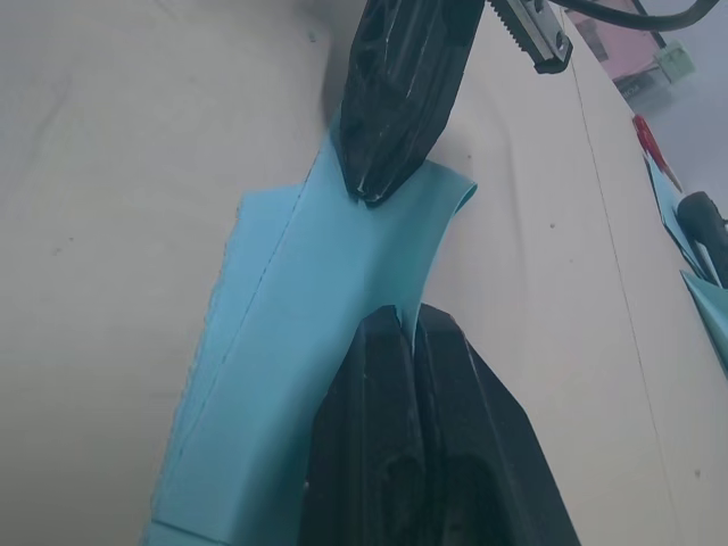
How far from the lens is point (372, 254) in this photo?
123mm

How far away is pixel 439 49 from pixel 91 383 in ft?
0.391

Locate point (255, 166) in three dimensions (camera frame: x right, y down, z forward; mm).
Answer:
(-29, -28, 120)

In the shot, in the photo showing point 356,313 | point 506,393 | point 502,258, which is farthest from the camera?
point 502,258

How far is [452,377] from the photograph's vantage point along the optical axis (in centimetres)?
6.8

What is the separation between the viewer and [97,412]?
75mm

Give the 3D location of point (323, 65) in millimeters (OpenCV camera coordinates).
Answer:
(-14, -71, 155)

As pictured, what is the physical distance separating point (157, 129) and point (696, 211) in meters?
0.591

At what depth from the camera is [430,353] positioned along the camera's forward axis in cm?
7.2

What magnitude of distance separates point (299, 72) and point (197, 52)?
3.6cm

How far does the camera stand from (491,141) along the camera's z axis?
0.228 m

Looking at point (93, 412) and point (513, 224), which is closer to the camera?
point (93, 412)

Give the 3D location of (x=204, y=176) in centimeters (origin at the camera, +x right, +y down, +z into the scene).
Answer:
(-3.9, -2.2, 10.7)

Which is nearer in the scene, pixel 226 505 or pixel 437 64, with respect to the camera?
pixel 226 505

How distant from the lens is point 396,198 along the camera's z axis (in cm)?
13.6

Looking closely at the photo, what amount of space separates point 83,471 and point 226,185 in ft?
0.221

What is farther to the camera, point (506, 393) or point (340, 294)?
point (340, 294)

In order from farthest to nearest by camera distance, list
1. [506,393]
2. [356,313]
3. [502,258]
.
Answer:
[502,258] > [356,313] > [506,393]

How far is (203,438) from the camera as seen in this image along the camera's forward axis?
0.078 meters

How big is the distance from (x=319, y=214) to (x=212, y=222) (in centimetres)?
2.7

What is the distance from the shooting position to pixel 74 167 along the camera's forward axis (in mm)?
87

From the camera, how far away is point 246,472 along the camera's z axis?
0.259ft
